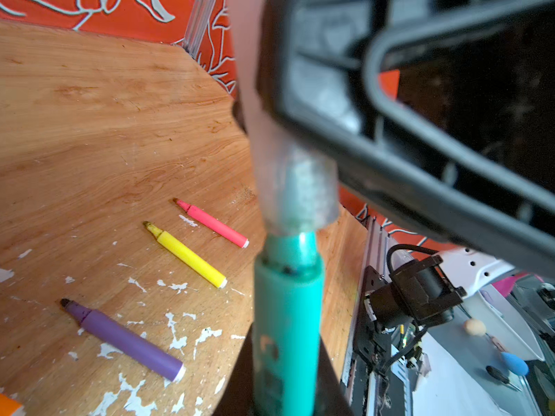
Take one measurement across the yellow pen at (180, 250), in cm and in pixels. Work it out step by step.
True size ≈ 12.4 cm
Endpoints: (143, 222), (225, 285)
Size in the image = sqrt((225 - 143)^2 + (285 - 222)^2) = 103 px
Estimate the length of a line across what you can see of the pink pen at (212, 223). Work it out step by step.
True size ≈ 12.0 cm
Endpoints: (175, 200), (247, 245)
Size in the image = sqrt((247 - 175)^2 + (245 - 200)^2) = 85 px
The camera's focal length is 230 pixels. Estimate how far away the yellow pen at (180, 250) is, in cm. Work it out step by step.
Depth = focal length * true size / size in the image = 230 * 12.4 / 103 = 27.7 cm
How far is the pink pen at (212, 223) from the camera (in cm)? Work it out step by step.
Depth = focal length * true size / size in the image = 230 * 12.0 / 85 = 32.5 cm
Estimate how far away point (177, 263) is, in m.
0.286
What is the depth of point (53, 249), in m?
0.227
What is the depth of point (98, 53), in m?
0.438
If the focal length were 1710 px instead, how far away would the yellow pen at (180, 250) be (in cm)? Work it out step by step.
Depth = focal length * true size / size in the image = 1710 * 12.4 / 103 = 205.9 cm
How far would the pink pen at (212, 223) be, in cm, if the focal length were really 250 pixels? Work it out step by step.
Depth = focal length * true size / size in the image = 250 * 12.0 / 85 = 35.3 cm
